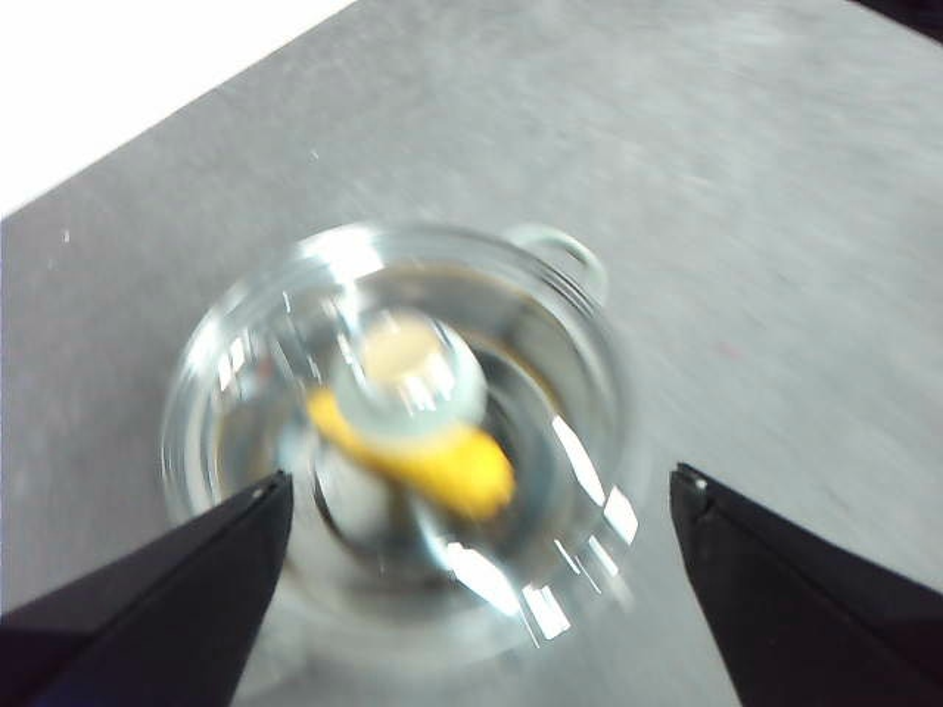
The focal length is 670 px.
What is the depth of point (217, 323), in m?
0.368
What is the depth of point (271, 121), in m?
0.630
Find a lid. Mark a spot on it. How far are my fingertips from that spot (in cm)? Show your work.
Where the fingertips would meet: pixel (482, 489), depth ~ 13.3 cm
Lid: pixel (423, 371), depth ~ 29.6 cm
Ahead = object depth - fingertip depth = 29.6 - 13.3 = 16.3 cm
Right of the fingertips ~ -2.6 cm
Down from the fingertips ~ -1.9 cm
Total distance = sqrt(ahead**2 + right**2 + down**2) = sqrt(16.3**2 + (-2.6)**2 + (-1.9)**2) = 16.6 cm
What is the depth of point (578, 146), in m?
0.621
